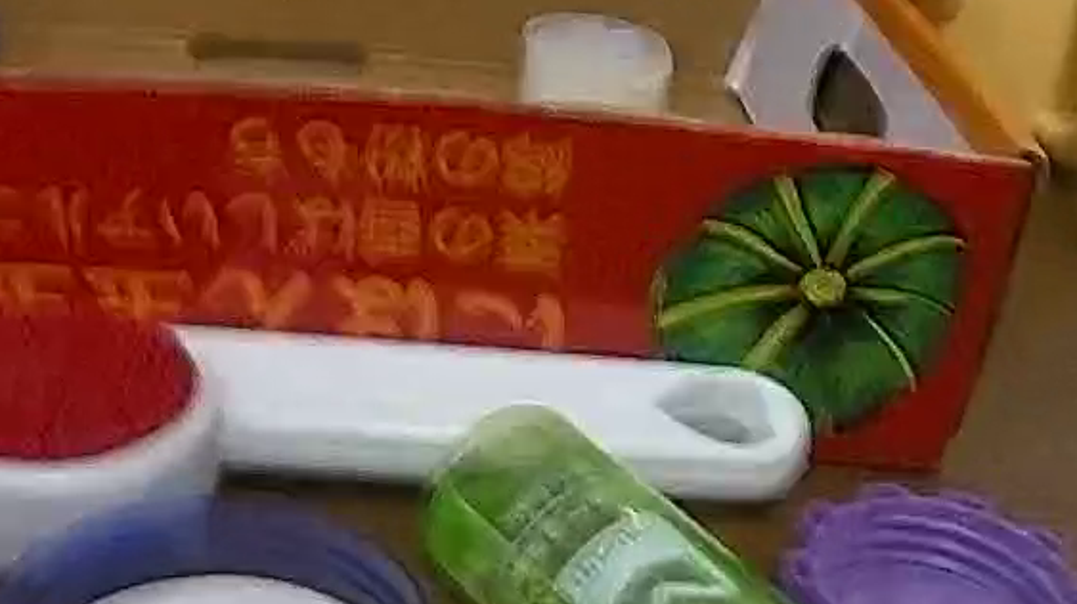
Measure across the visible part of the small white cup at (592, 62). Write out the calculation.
Physical size ≈ 4.6 cm
Endpoints: (521, 55), (673, 70)
Apparent size = √((673 − 521)² + (70 − 55)²) = 153 px
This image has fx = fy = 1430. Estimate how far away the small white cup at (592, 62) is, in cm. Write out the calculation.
Distance from the camera = focal length × physical size ÷ apparent size = 1430 × 4.6 ÷ 153 = 43.0 cm
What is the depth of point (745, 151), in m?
0.24
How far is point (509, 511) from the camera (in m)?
0.21
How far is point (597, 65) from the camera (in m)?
0.41
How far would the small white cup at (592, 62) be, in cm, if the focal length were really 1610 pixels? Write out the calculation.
Distance from the camera = focal length × physical size ÷ apparent size = 1610 × 4.6 ÷ 153 = 48.4 cm
